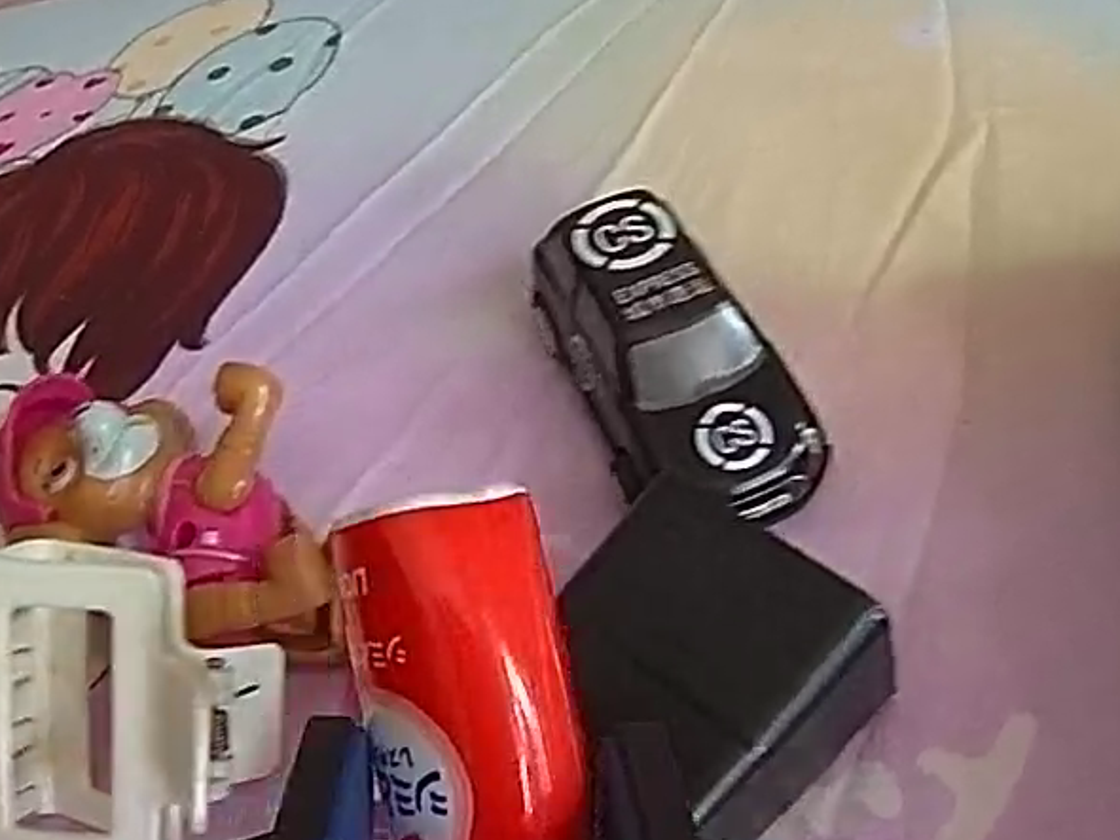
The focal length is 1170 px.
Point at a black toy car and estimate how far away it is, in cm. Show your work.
Position in the image: (675, 370)
Opposite edges: (595, 420), (750, 317)
Apparent span = sqrt((750 - 595)^2 + (420 - 317)^2) = 186 px
Actual span: about 3.1 cm
Distance = focal length * actual span / apparent span = 1170 * 3.1 / 186 = 19.5 cm
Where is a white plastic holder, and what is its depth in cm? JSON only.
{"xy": [190, 721], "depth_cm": 15.9}
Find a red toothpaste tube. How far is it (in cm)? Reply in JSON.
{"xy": [453, 636], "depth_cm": 11.4}
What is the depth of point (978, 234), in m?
0.209
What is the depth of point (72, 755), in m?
0.172
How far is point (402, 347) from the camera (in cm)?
23.5
